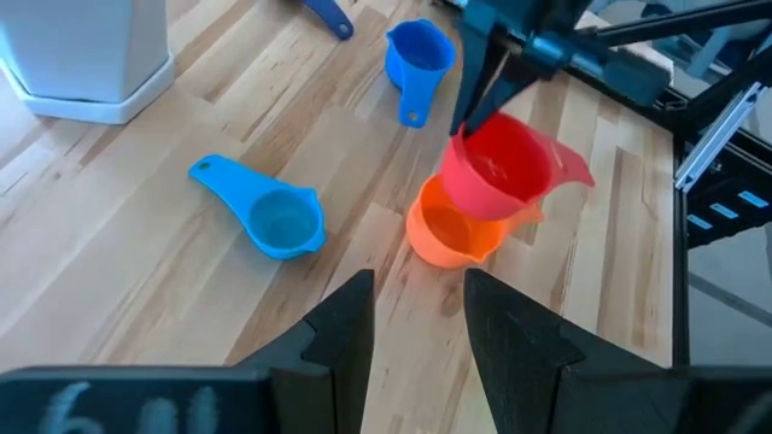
To be in line with the light blue cup at [278, 209], the fingertips should slide eleven centimetres left.
Depth-wise, along the approach, the red cup at [504, 164] lies in front of the fingers by twenty-one centimetres.
Compared with the jaws, the red cup at [504, 164] is off to the right.
The fingertips would come level with the light blue cup at [278, 209] after a forward move of twenty-three centimetres.
